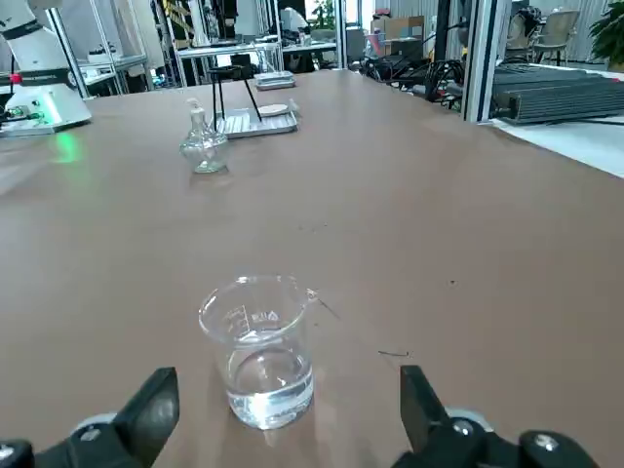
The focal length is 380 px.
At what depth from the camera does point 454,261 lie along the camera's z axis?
13.60 inches

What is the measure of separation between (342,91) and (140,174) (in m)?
0.79

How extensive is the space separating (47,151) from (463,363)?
3.139ft

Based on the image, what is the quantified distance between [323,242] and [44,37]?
1049 mm

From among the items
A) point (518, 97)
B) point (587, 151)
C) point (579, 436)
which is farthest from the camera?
point (518, 97)

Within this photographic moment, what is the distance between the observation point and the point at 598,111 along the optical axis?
75.8 cm

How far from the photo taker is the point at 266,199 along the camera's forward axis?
1.658 feet

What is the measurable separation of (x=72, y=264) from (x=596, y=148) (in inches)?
29.27

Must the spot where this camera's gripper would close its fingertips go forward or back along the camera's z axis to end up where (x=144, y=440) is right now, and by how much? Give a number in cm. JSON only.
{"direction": "back", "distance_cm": 4.4}

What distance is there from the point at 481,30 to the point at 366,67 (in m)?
0.92

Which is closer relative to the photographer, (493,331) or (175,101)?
(493,331)

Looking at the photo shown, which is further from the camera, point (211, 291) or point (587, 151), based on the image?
point (587, 151)

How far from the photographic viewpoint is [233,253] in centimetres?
38.7

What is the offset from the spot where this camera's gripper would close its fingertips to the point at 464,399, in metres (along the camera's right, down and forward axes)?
(0.098, 0.042, 0.066)

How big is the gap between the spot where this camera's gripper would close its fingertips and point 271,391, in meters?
0.06

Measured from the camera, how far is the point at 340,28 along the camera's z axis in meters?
1.67

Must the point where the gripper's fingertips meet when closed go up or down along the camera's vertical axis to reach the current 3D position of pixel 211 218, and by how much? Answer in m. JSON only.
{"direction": "up", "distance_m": 0.075}

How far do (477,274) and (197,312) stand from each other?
9.45 inches

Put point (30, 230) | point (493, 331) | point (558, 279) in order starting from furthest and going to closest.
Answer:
point (30, 230), point (558, 279), point (493, 331)

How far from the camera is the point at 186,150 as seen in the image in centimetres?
60.0

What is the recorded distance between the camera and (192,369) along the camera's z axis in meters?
0.26

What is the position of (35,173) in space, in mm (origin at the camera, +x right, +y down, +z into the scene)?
(-519, -117, 699)

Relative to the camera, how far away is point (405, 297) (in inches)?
12.08

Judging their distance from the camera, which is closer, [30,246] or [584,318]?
[584,318]

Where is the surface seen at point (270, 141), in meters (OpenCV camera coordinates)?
(-0.086, -0.188, 0.756)

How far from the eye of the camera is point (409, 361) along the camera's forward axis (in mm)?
250

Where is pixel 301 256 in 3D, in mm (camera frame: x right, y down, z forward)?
(-11, 21, 374)
